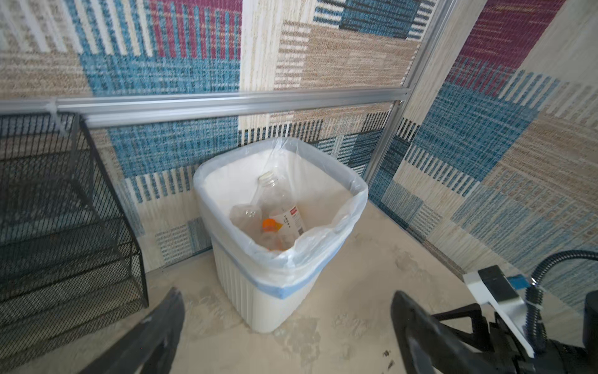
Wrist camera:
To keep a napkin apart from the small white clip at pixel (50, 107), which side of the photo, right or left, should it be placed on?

Right.

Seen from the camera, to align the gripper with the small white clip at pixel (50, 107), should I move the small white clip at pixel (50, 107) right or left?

Right.

